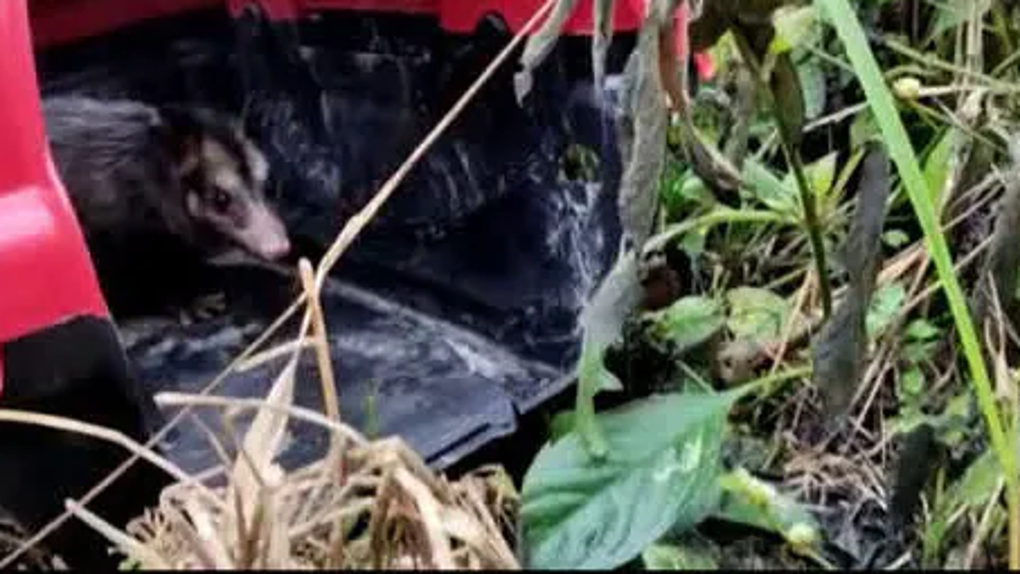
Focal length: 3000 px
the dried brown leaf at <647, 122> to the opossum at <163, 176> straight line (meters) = 1.11
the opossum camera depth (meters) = 2.58
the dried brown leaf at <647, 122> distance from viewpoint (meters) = 1.53
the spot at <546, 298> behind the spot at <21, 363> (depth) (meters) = 0.33
